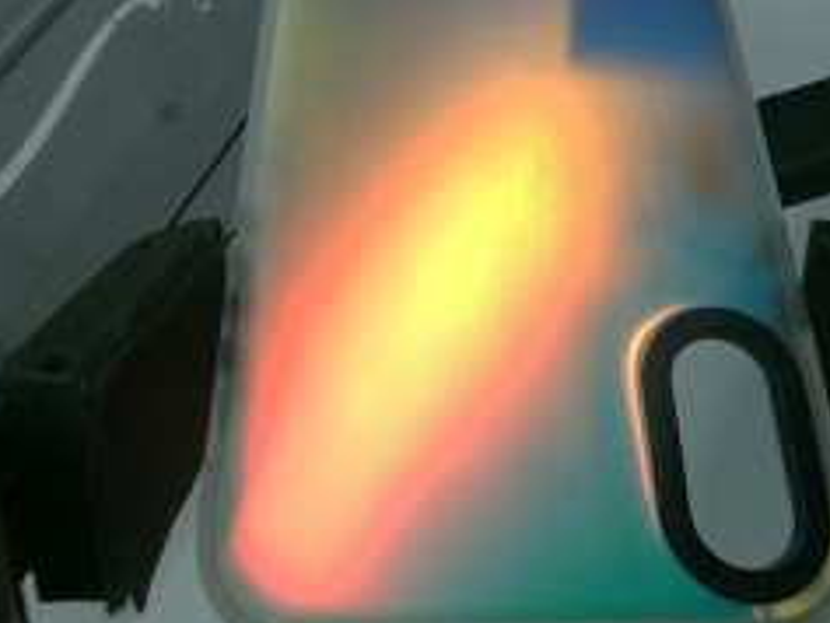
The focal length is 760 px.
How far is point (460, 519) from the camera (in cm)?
7.4
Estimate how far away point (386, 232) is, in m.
0.089
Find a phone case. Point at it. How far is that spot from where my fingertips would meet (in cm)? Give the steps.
Where the fingertips would meet: at (497, 271), depth ≈ 11.4 cm
Phone case: at (509, 211), depth ≈ 9.0 cm
Ahead = object depth - fingertip depth = 9.0 - 11.4 = -2.4 cm
Right of the fingertips ≈ 0.0 cm
Down from the fingertips ≈ -0.9 cm
Distance = √(ahead² + right² + down²) = √((-2.4)² + 0.0² + (-0.9)²) = 2.6 cm
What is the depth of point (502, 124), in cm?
9.6
